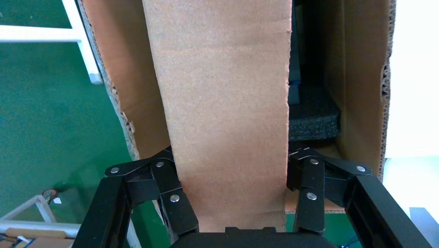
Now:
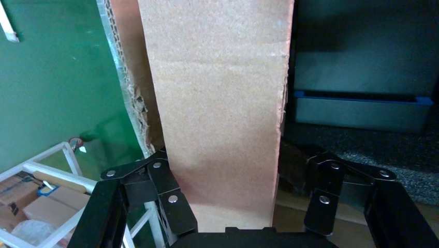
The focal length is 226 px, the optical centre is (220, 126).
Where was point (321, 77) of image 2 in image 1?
hidden
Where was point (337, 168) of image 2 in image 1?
on the gripper
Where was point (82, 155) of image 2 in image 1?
[57, 206]
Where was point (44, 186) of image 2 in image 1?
[19, 242]
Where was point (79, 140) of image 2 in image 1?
[54, 191]
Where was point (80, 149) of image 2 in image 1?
[55, 200]
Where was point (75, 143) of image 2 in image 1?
[49, 195]
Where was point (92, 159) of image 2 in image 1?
[68, 209]
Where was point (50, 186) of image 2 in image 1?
[26, 239]
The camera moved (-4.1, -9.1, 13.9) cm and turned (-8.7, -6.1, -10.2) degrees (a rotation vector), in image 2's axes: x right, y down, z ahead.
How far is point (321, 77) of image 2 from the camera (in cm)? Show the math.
Match in image 1: hidden, so can't triangulate
Estimated depth ≈ 30.6 cm
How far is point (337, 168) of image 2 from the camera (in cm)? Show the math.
Match in image 1: it moves with the camera, so can't triangulate
Estimated depth ≈ 11.6 cm
